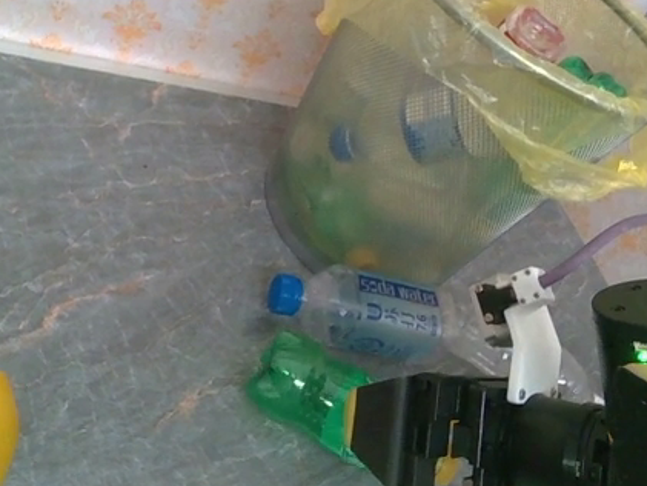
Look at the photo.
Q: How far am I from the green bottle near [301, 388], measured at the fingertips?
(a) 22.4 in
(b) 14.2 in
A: b
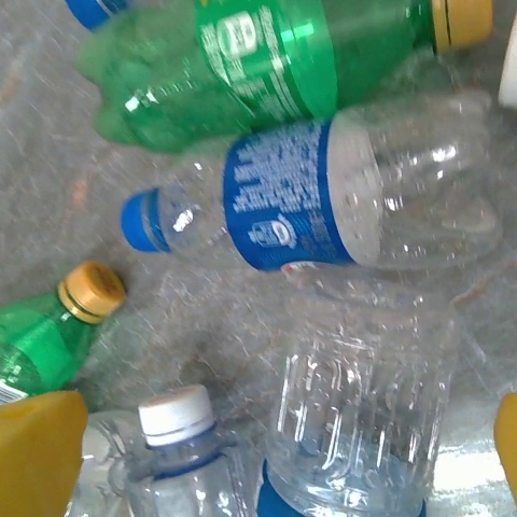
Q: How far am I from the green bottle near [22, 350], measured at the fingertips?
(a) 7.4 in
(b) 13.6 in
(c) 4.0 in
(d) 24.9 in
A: a
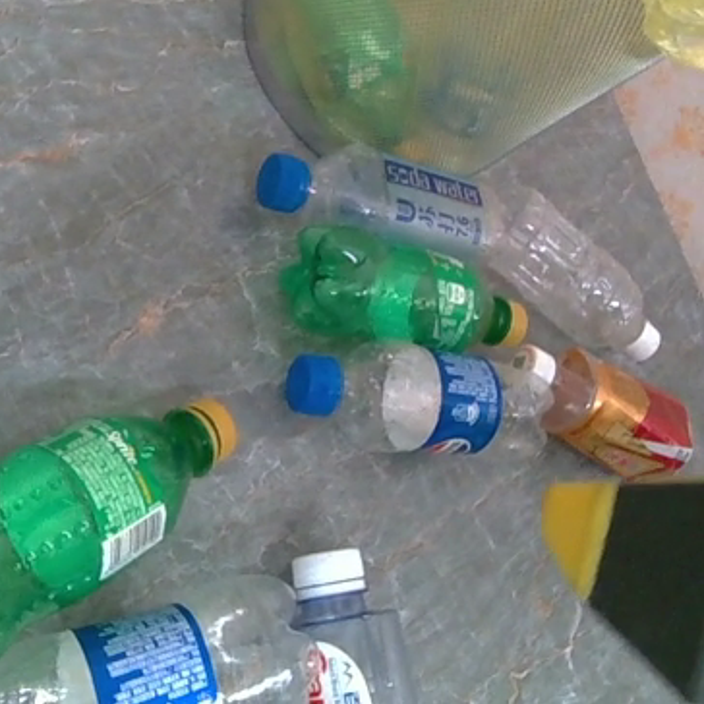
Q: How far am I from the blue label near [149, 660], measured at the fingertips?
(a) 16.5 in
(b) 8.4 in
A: b
